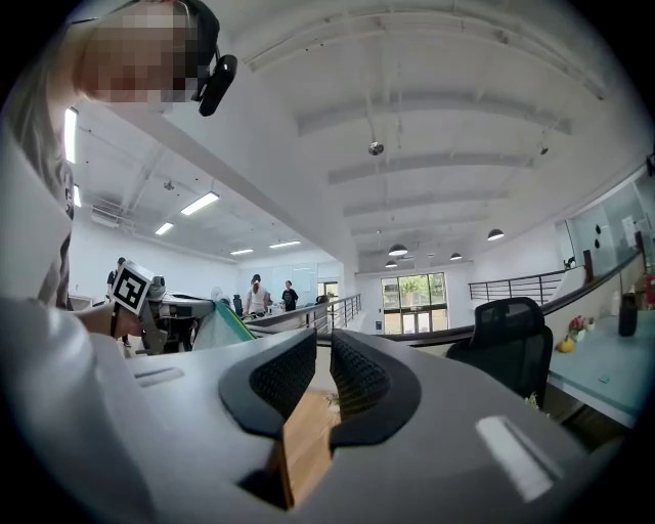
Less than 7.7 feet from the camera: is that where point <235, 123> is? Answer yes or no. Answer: yes
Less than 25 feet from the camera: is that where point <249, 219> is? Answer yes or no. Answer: yes
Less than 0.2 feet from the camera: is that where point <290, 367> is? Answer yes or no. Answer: no
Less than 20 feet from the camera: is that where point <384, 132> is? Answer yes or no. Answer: yes
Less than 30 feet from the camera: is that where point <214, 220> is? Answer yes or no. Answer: yes
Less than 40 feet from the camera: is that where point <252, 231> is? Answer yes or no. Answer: yes
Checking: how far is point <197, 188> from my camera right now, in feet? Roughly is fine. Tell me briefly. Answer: The depth at point <197, 188> is 10 feet.
